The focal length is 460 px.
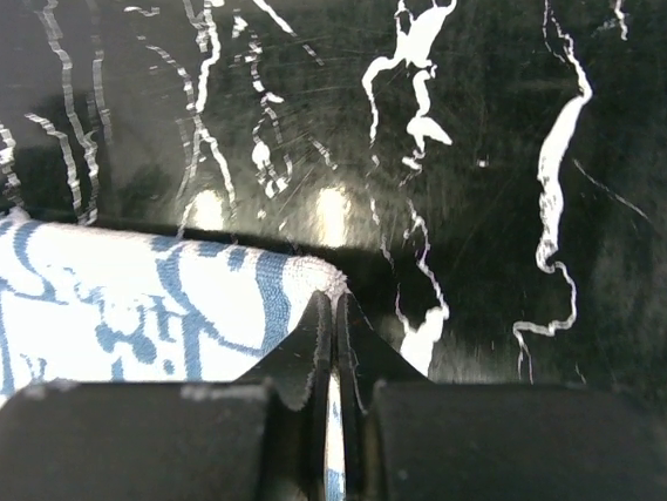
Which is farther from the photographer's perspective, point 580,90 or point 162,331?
point 162,331

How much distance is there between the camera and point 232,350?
6.83 inches

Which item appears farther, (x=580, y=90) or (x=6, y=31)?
(x=6, y=31)

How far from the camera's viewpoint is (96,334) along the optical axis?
197 mm

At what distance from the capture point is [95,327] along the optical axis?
19.6 centimetres

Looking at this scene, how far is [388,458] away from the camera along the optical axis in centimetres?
3.2

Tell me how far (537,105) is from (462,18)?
3.2 centimetres

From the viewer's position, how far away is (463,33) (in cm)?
12.6

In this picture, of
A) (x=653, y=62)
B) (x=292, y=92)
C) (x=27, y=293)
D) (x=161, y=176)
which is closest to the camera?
(x=653, y=62)

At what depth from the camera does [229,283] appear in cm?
16.2

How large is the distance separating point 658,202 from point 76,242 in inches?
7.84

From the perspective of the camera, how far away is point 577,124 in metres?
0.12

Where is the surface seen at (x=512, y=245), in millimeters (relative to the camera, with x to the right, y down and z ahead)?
(53, -1, 135)

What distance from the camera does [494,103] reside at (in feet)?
0.42

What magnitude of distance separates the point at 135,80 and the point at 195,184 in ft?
0.15

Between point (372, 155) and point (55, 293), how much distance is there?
15.0 cm

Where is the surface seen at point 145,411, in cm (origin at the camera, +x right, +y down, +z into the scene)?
(-1.3, 1.2, 3.3)

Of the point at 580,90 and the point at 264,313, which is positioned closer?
the point at 580,90

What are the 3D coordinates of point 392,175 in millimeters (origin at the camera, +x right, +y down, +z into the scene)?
(18, -24, 144)

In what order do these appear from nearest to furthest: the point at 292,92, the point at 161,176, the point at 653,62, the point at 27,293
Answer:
the point at 653,62 → the point at 292,92 → the point at 161,176 → the point at 27,293

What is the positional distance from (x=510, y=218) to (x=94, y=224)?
166 millimetres

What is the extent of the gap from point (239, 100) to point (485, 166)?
0.277 feet

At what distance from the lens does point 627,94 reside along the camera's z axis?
0.12m
